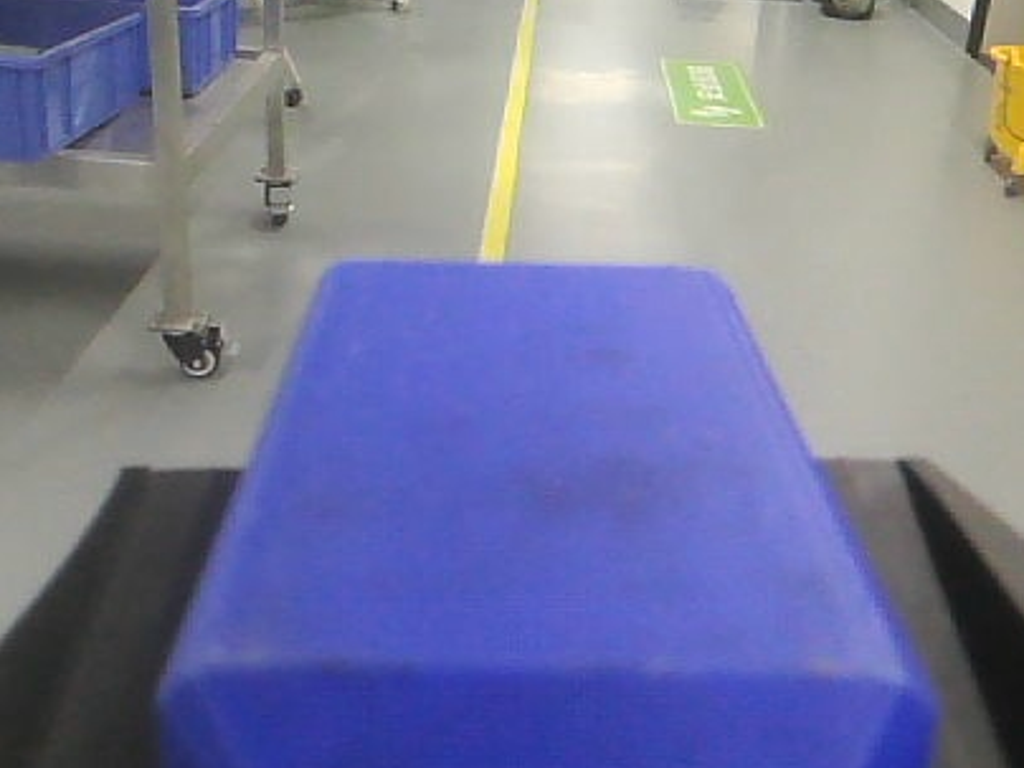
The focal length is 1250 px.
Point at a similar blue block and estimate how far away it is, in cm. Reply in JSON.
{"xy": [538, 591], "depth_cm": 7.4}
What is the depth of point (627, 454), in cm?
8.8
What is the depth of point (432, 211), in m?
2.860
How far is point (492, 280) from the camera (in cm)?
11.3
